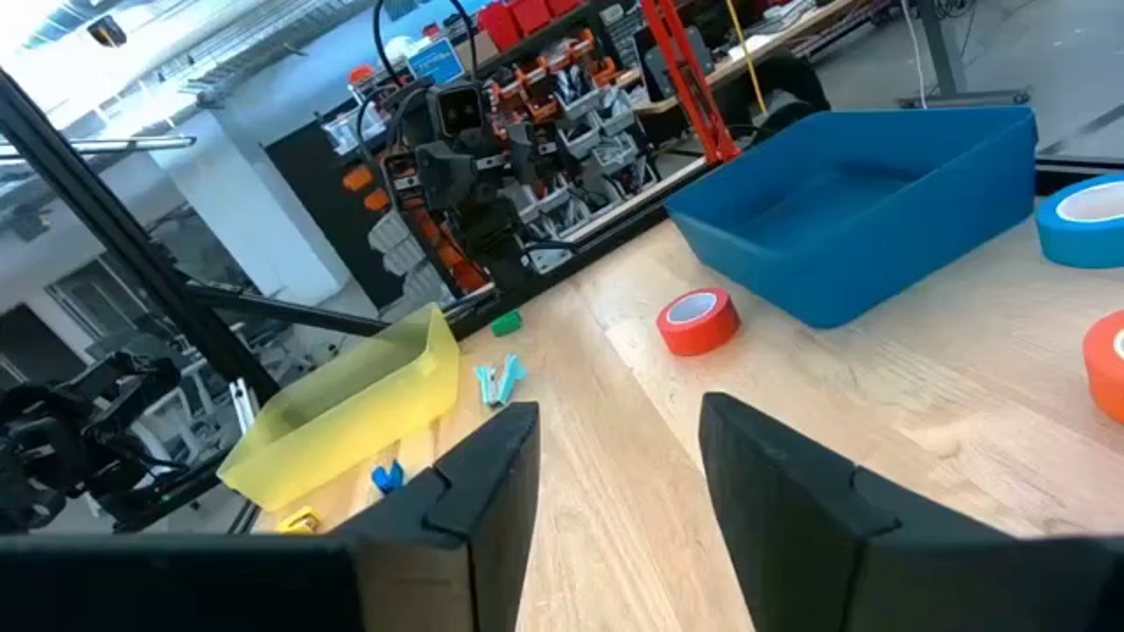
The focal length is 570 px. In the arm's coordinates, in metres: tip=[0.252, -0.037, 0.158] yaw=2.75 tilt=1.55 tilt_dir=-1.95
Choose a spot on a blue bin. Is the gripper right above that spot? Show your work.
Blue bin: pixel (935, 193)
Where the gripper would land: below the image
Offset right in the image ~ 0.190 m
Offset up in the image ~ 0.259 m
Image right, in the arm's axes = (cos(yaw), sin(yaw)) = (cos(2.75), sin(2.75)) = (-0.924, 0.382)
Image up, in the arm's axes = (-sin(yaw), cos(yaw)) = (-0.382, -0.924)
Move = offset right * image right + offset up * image up = 0.190 * (-0.924, 0.382) + 0.259 * (-0.382, -0.924) = (-0.274, -0.167) m
New position = tip + move = (0.252, -0.037) + (-0.274, -0.167) = (-0.022, -0.204) m
Distance to move = sqrt((-0.274)**2 + (-0.167)**2) = 0.321 m
Lined up (within 0.02 m)? 0.321 >= 0.02, so no
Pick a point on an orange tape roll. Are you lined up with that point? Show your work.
Orange tape roll: pixel (696, 322)
Where the gripper would land: below the image
Offset right in the image ~ 0.025 m
Offset up in the image ~ 0.304 m
Image right, in the arm's axes = (cos(yaw), sin(yaw)) = (cos(2.75), sin(2.75)) = (-0.924, 0.382)
Image up, in the arm's axes = (-sin(yaw), cos(yaw)) = (-0.382, -0.924)
Move = offset right * image right + offset up * image up = 0.025 * (-0.924, 0.382) + 0.304 * (-0.382, -0.924) = (-0.139, -0.271) m
New position = tip + move = (0.252, -0.037) + (-0.139, -0.271) = (0.113, -0.308) m
Distance to move = sqrt((-0.139)**2 + (-0.271)**2) = 0.305 m
Lined up (within 0.02 m)? 0.305 >= 0.02, so no
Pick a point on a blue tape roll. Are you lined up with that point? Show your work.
Blue tape roll: pixel (1082, 209)
Where the gripper would land: below the image
Offset right in the image ~ 0.246 m
Offset up in the image ~ 0.228 m
Image right, in the arm's axes = (cos(yaw), sin(yaw)) = (cos(2.75), sin(2.75)) = (-0.924, 0.382)
Image up, in the arm's axes = (-sin(yaw), cos(yaw)) = (-0.382, -0.924)
Move = offset right * image right + offset up * image up = 0.246 * (-0.924, 0.382) + 0.228 * (-0.382, -0.924) = (-0.314, -0.117) m
New position = tip + move = (0.252, -0.037) + (-0.314, -0.117) = (-0.062, -0.154) m
Distance to move = sqrt((-0.314)**2 + (-0.117)**2) = 0.335 m
Lined up (within 0.02 m)? 0.335 >= 0.02, so no
